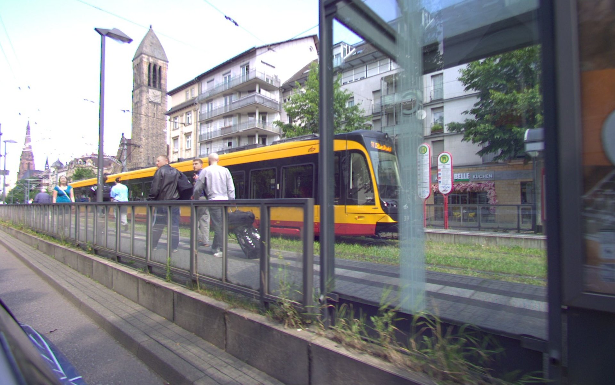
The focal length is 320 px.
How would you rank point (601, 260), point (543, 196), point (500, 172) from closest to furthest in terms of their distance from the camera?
point (601, 260), point (543, 196), point (500, 172)

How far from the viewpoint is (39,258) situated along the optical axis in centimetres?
750

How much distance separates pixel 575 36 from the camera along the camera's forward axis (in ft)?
4.63

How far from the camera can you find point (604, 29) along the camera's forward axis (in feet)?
4.43

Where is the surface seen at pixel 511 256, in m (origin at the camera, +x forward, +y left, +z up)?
(7.38, -4.81, -1.47)

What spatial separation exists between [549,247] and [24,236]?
50.1 feet

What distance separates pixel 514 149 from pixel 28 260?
74.5 ft

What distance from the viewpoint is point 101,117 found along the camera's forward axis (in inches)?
256

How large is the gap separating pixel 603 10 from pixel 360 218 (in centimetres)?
769

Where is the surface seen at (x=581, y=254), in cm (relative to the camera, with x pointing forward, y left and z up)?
(755, -658, -145)

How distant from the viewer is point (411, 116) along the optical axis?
196 cm

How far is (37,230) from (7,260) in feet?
5.62

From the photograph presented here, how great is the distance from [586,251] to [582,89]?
851cm

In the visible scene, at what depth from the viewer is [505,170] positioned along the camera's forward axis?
23.3m

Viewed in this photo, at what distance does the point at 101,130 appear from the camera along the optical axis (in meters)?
6.50

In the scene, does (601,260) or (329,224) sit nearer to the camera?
(601,260)

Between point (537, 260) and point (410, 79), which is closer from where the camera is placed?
point (410, 79)

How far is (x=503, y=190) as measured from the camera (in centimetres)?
2343

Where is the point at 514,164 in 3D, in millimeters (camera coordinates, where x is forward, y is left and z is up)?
(22908, -15172, 1905)

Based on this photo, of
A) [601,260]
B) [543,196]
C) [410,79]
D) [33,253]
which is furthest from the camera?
[543,196]

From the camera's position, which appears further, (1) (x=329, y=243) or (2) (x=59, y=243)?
(1) (x=329, y=243)

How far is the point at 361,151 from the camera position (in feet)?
29.6

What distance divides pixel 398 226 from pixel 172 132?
47867 mm
